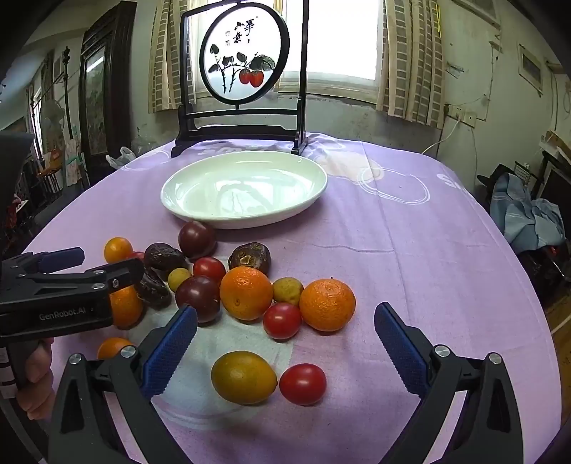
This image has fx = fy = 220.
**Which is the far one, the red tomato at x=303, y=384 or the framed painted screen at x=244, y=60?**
The framed painted screen is deeper.

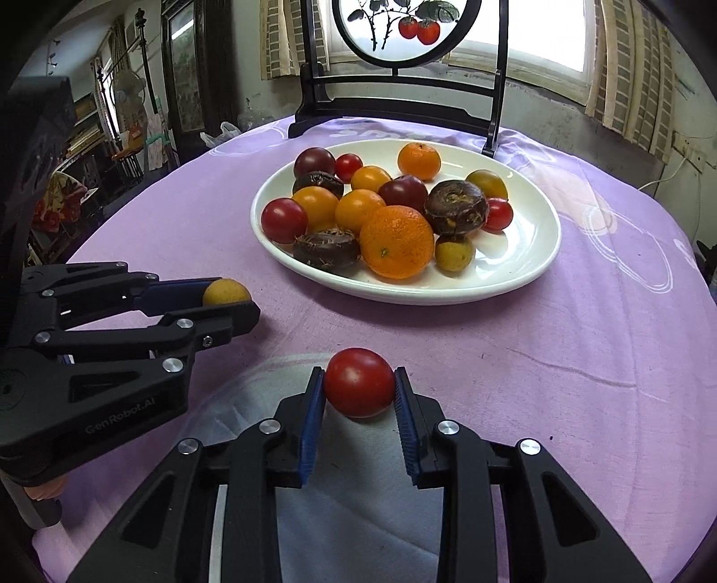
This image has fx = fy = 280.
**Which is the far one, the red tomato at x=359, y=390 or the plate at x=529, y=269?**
The plate is deeper.

